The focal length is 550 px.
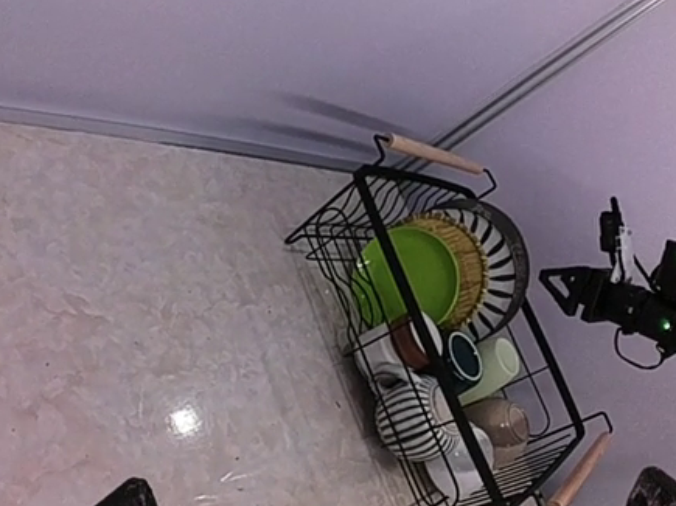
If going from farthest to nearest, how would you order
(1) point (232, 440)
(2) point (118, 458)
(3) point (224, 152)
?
(3) point (224, 152) > (1) point (232, 440) > (2) point (118, 458)

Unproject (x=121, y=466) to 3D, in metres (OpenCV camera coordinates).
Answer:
(-0.185, 0.180, 0.418)

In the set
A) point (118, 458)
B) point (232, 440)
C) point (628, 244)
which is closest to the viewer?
point (118, 458)

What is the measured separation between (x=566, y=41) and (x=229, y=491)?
0.85m

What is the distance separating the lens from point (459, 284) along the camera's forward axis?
70.9cm

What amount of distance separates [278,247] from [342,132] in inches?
10.28

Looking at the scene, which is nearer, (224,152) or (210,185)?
(210,185)

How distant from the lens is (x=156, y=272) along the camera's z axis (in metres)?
0.55

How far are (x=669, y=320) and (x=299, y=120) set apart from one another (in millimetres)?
570

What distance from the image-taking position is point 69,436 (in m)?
0.40

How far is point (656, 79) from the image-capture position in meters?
0.79

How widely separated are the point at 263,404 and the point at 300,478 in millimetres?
88

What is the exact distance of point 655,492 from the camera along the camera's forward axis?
0.08m

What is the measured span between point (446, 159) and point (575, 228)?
1.042 ft

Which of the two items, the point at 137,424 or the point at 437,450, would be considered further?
the point at 437,450

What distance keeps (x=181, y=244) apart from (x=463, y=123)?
62.5 cm

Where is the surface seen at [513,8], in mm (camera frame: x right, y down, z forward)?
(250, -355, 712)

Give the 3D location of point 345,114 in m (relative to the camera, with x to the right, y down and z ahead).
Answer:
(0.010, -0.212, 0.821)

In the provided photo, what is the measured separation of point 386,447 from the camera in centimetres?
65.3

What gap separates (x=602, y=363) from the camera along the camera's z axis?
2.790 ft

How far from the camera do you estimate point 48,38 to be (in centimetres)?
45.9

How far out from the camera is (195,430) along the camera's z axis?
487 millimetres
